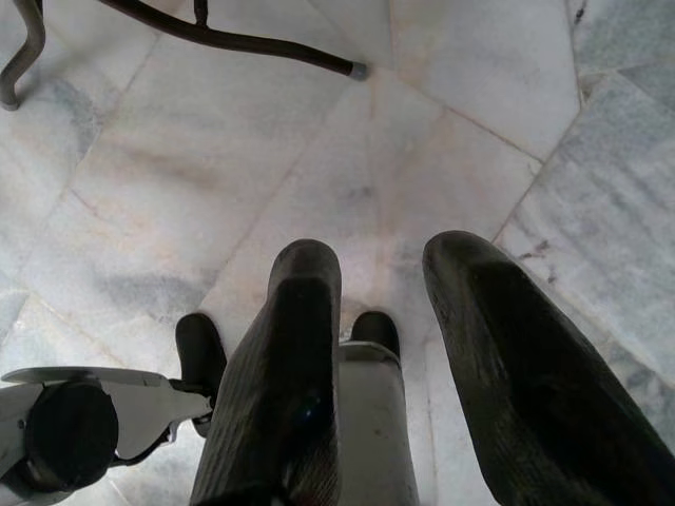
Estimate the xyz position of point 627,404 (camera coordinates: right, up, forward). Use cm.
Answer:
(4.0, -2.2, 5.9)

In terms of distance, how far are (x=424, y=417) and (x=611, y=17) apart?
0.659 metres

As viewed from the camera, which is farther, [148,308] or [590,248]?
[148,308]

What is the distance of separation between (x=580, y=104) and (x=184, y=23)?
1.850 feet

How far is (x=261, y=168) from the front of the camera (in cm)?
68.1

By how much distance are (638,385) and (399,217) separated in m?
0.417

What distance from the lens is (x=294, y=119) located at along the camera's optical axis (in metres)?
0.678

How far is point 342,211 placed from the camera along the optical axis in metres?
0.661

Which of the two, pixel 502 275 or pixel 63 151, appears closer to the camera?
pixel 502 275

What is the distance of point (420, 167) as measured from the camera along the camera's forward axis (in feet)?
2.132

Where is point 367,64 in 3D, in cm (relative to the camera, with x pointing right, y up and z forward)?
(4.7, 28.8, 66.9)

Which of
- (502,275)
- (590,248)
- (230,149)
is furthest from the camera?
(230,149)

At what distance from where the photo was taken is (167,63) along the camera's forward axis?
0.716 m

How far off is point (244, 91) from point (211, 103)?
0.192ft

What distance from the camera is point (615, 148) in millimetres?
624

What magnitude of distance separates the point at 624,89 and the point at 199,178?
0.662m

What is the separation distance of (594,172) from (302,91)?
459 mm

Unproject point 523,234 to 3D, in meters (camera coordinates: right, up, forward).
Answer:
(0.276, 0.020, 0.633)

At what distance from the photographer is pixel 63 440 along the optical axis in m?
0.321

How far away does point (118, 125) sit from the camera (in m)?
0.724

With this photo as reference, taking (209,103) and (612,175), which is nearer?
(612,175)

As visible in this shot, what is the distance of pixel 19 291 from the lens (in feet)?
2.416

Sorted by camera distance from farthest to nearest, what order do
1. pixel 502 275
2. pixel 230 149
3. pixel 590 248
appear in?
pixel 230 149, pixel 590 248, pixel 502 275
